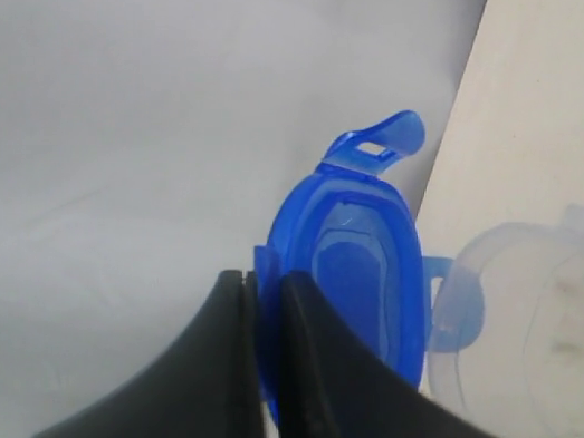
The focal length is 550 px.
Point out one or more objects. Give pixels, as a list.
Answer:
- clear container [544,328]
- blue lid [356,268]

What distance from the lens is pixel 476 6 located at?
1.404 ft

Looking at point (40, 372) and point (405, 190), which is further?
point (405, 190)

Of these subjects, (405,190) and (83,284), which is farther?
(405,190)

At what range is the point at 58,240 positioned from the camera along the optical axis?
36.8 centimetres

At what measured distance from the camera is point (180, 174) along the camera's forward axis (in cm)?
38.5

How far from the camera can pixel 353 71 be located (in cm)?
40.7

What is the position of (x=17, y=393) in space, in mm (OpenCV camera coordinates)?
(-194, 123, 392)

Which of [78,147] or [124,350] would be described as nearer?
[78,147]

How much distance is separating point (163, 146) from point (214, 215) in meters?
0.065

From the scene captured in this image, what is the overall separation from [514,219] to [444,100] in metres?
0.119

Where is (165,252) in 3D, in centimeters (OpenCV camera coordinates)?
(-9.2, 2.4, 40.0)

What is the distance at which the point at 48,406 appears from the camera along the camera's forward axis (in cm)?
40.4

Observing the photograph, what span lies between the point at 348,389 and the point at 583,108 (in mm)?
326

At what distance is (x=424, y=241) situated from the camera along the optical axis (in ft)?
1.503

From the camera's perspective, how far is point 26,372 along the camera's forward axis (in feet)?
1.278

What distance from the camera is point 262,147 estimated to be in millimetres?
401

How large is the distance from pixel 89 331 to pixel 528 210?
314 mm
